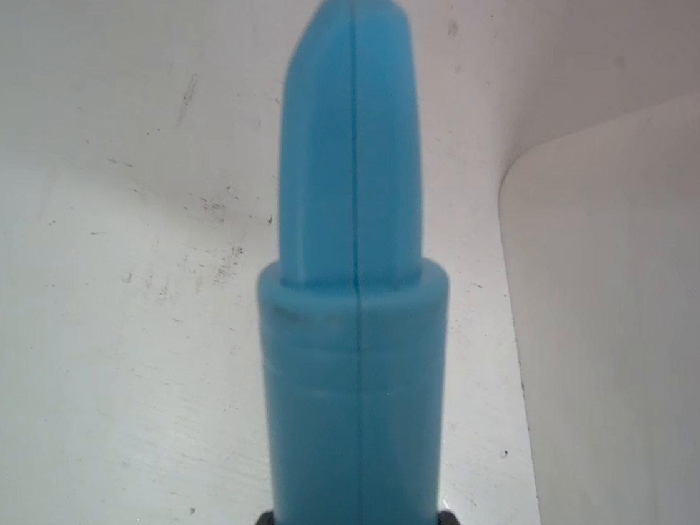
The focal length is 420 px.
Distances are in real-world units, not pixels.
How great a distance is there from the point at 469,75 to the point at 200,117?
110 mm

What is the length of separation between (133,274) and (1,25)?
0.093 metres

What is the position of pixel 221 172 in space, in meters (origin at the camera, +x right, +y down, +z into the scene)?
(-0.051, -0.033, 0.171)

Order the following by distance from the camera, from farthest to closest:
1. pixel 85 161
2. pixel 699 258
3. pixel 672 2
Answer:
pixel 672 2
pixel 85 161
pixel 699 258

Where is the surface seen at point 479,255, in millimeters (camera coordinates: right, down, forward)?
(57, -3, 185)

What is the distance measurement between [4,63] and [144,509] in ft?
0.566

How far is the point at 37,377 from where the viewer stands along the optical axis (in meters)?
0.169

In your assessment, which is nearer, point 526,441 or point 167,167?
point 167,167

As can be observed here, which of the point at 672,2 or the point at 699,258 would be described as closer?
the point at 699,258

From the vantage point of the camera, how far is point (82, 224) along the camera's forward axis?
0.167 metres

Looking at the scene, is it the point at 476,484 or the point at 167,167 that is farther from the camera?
the point at 476,484

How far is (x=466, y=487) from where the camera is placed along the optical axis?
0.193m

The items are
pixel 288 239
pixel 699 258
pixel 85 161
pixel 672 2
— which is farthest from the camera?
pixel 672 2

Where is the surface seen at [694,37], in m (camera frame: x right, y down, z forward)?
(0.151, -0.092, 0.189)

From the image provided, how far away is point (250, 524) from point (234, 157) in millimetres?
150

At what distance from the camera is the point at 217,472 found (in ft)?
0.589

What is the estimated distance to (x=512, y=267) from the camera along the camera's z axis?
0.181 metres

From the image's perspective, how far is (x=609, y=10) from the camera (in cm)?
18.3

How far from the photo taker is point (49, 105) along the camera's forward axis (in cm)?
16.3

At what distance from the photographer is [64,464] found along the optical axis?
17.2 cm

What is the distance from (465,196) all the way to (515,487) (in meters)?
0.134

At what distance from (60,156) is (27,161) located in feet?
0.038

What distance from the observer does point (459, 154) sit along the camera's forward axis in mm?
181
